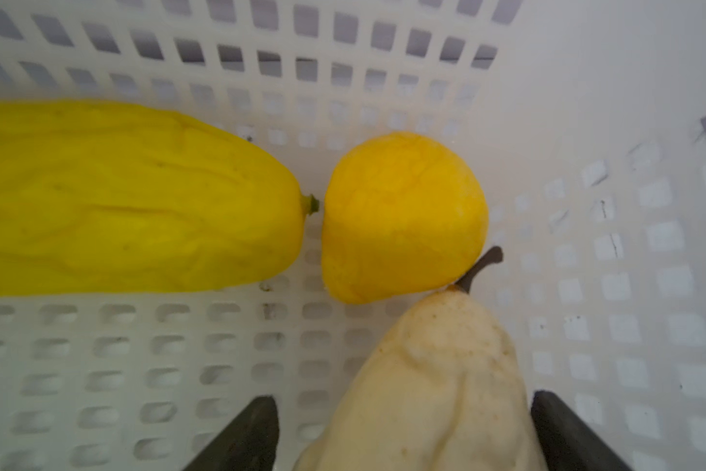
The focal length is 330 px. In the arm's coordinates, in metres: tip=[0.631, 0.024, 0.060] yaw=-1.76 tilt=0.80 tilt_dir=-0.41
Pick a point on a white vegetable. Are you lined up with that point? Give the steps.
White vegetable: pixel (398, 422)
Where the gripper would land, going straight down: (397, 409)
Offset right in the image ≈ -0.007 m
Offset up in the image ≈ 0.004 m
Image right, in the arm's axes = (cos(yaw), sin(yaw)) = (cos(-1.76), sin(-1.76)) = (-0.188, -0.982)
Image up, in the arm's axes = (-sin(yaw), cos(yaw)) = (0.982, -0.188)
Move = offset right * image right + offset up * image up = -0.007 * (-0.188, -0.982) + 0.004 * (0.982, -0.188) = (0.005, 0.006) m
Target = tip + move = (0.631, 0.024) + (0.005, 0.006) = (0.636, 0.030) m
Distance to move = sqrt(0.005^2 + 0.006^2) = 0.008 m
Lined up (within 0.02 m)? 0.008 < 0.02, so yes
